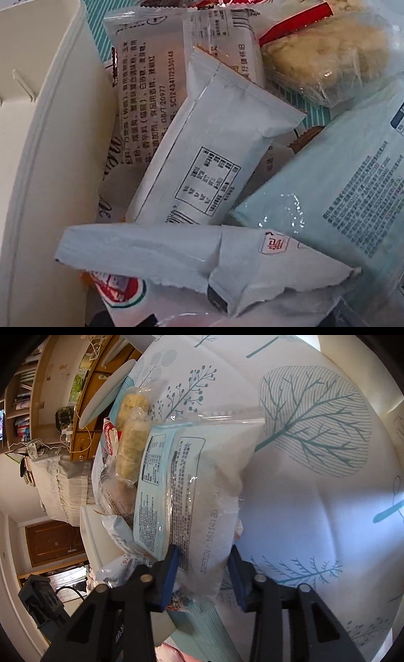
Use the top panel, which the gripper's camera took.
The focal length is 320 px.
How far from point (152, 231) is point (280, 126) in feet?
0.242

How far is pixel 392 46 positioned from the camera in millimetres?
183

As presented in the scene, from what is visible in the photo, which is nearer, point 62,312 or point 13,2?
point 62,312

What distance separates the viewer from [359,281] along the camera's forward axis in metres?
0.117

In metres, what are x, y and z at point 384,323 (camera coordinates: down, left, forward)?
(0.070, -0.083, 0.111)

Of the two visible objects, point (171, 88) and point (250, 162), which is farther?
point (171, 88)

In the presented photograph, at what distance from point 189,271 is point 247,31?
0.418ft

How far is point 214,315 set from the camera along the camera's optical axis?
3.12 inches

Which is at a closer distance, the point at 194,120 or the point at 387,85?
the point at 194,120

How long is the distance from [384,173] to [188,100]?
0.097 metres

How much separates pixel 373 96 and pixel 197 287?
14.8cm

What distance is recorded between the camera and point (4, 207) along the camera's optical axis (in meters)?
0.192

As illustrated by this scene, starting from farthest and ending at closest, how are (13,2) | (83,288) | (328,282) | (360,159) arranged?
(13,2), (83,288), (360,159), (328,282)

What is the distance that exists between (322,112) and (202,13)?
10.1 centimetres

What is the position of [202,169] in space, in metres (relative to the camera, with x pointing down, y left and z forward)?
(0.002, 0.000, 0.131)

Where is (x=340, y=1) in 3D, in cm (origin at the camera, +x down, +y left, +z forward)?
(-12.9, -10.5, 20.5)

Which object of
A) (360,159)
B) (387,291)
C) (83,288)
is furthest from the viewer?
(83,288)

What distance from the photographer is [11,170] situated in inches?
7.96

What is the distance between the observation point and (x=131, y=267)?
82mm

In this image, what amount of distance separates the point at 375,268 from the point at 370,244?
0.011 metres

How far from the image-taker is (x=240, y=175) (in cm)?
13.2

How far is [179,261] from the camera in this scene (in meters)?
0.083

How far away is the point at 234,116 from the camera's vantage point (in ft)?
0.423
